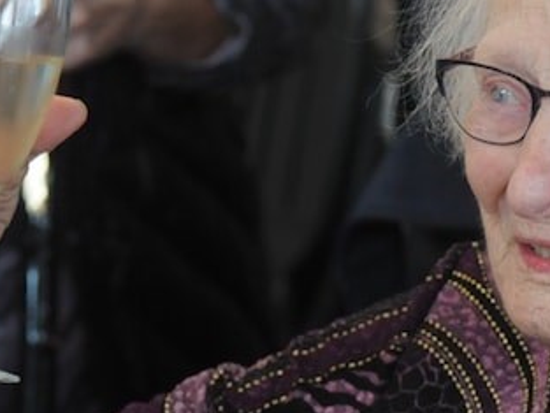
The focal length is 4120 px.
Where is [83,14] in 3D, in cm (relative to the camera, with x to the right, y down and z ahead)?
(-21, -21, 458)

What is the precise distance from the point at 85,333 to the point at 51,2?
70.0 inches

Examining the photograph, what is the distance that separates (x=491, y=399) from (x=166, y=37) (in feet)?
4.29

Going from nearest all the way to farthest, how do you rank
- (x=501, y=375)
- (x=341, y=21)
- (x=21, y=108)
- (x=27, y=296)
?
(x=21, y=108) < (x=501, y=375) < (x=27, y=296) < (x=341, y=21)

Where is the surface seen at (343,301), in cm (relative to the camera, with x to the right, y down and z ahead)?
(8, 11, 481)

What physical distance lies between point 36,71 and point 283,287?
4.25 meters

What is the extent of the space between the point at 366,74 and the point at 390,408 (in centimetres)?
360

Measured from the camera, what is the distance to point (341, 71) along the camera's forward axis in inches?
280

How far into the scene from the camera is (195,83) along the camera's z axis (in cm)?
496

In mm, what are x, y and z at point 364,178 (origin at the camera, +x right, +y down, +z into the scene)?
(158, -49, 7241)

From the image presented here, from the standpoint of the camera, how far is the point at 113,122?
4.89 meters

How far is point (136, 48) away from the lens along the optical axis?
15.8 ft

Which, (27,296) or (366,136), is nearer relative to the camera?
(27,296)

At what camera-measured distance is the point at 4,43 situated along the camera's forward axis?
303cm

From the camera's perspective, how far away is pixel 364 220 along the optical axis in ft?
15.1

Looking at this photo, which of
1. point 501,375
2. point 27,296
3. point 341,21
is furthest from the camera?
point 341,21

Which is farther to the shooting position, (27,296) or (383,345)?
(27,296)

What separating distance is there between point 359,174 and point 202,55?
2.29 m

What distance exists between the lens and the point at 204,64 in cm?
494

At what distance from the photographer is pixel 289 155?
7104 mm

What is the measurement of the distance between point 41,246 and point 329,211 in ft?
8.08

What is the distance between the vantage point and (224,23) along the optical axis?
4963mm

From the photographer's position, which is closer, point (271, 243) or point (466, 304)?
point (466, 304)
